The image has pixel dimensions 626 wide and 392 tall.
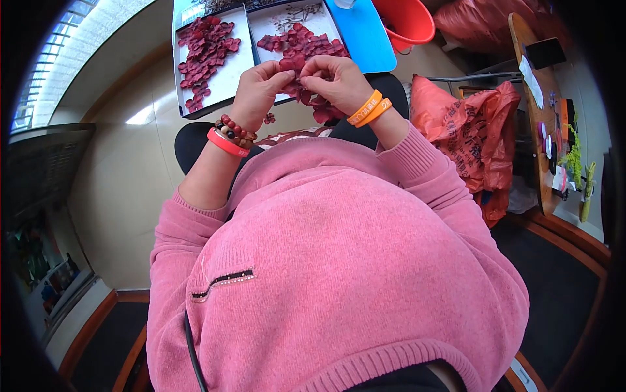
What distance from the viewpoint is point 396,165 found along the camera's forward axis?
0.893ft

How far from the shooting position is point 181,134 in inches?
18.78

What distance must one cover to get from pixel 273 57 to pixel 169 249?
1.523 ft

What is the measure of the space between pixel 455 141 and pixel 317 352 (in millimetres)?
731

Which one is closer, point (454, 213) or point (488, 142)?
point (454, 213)

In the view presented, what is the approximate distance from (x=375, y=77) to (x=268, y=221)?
0.510 metres

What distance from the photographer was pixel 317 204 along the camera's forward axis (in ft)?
0.557

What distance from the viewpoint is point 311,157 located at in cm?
28.7

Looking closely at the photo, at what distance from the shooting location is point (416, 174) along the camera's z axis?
261 millimetres

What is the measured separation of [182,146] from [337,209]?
530 millimetres

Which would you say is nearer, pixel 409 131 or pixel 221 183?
pixel 409 131

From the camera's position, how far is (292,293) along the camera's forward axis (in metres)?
0.132

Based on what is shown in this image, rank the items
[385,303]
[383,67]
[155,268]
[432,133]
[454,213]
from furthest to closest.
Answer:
1. [432,133]
2. [383,67]
3. [454,213]
4. [155,268]
5. [385,303]

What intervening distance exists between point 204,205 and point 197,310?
0.160 metres

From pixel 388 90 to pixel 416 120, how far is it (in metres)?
0.240

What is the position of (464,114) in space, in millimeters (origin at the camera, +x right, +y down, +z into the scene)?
(519, -287, 483)

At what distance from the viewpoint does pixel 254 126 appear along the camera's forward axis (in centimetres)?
25.2

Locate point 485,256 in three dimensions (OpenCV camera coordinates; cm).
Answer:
(17.6, 5.8, 13.8)

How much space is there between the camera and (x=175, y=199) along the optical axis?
0.780 ft

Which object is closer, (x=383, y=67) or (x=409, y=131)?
(x=409, y=131)

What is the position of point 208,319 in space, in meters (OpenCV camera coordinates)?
(-0.071, 0.083, 0.106)

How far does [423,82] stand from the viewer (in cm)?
65.1

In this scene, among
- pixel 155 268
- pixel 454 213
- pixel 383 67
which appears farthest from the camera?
pixel 383 67
